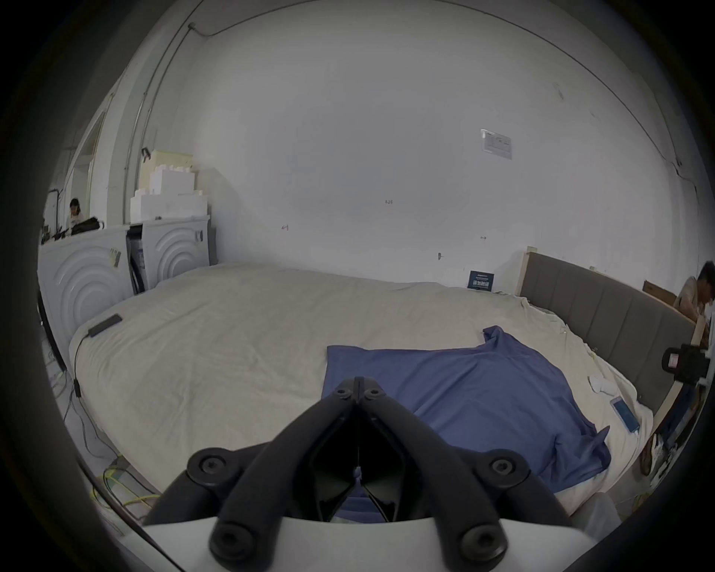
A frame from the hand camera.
Query: I'm checking: the spot at pixel (208, 330) further than 50 inches from the camera? Yes or no?
Result: no
Query: Tell me the distance between the spot at pixel (208, 330) and the spot at pixel (426, 281). Roughly is fine.
Result: approx. 45 inches
Query: How far is the spot at pixel (374, 164) from where the picture was taken? Roughly is fine.
Result: approx. 43 inches
Query: Of the spot at pixel (426, 281) and the spot at pixel (461, 424), which sits deeper in the scene?
Result: the spot at pixel (426, 281)
Query: distance from camera to the spot at pixel (514, 270)? Roughly is fine.
Result: approx. 45 inches
Query: what depth is the spot at pixel (232, 176) at
Roughly is fine.
Result: approx. 48 inches
